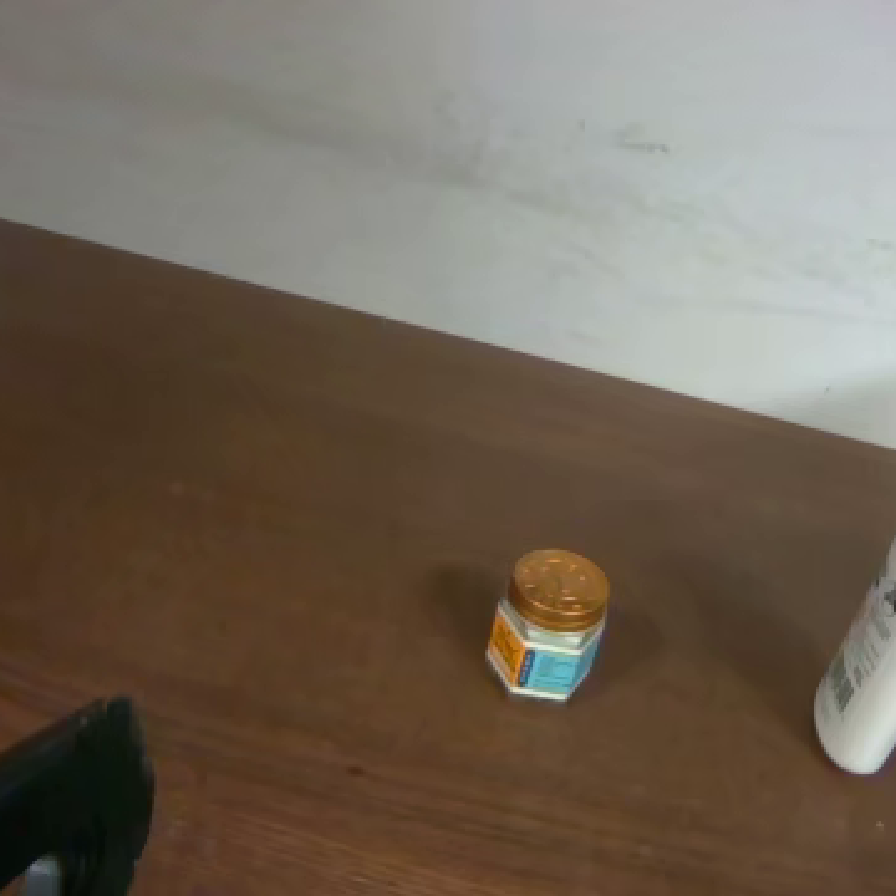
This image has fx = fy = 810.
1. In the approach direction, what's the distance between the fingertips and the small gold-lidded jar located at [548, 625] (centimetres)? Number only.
17.9
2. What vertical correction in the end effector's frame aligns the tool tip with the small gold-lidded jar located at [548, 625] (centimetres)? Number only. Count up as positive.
-12.5
